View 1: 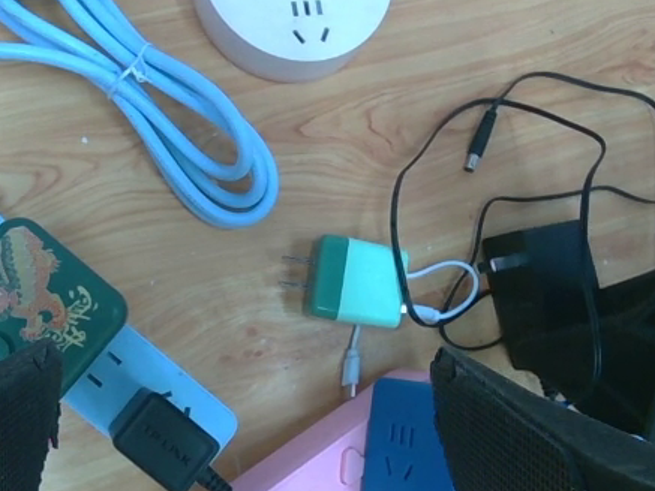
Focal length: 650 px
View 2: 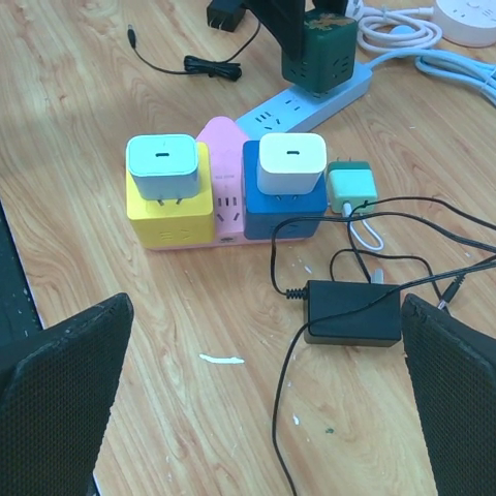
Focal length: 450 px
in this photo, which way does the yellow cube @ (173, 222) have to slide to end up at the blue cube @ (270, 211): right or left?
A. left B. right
B
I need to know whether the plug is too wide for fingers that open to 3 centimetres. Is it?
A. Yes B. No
A
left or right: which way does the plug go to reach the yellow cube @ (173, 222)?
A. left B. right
A
